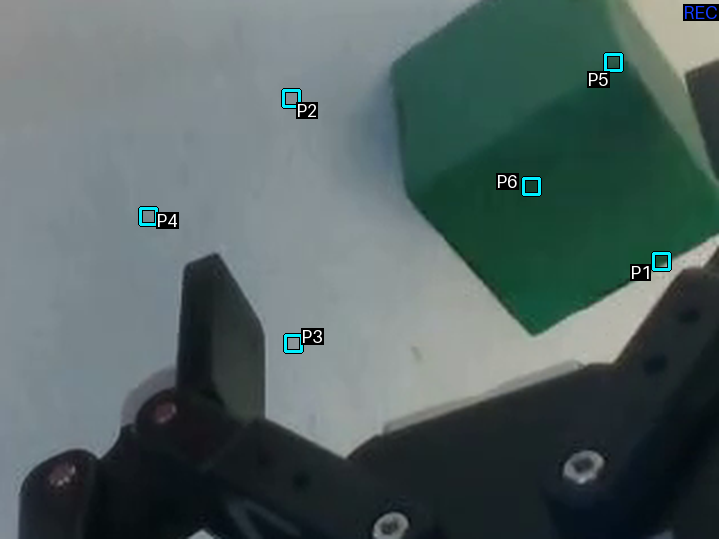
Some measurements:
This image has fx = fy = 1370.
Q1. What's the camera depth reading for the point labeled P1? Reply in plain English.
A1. About 28.1 cm from the camera.

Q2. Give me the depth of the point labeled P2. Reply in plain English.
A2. 31.7 cm.

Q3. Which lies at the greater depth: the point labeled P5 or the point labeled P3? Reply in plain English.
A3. The point labeled P3.

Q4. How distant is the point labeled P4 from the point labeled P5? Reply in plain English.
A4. It comes to 12.8 cm.

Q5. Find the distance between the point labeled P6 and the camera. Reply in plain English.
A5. Close to 27.0 cm.

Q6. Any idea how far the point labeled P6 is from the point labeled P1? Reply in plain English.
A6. The distance is about 3.3 cm.

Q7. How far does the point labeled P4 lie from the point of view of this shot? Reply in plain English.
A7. 33.6 cm, roughly.

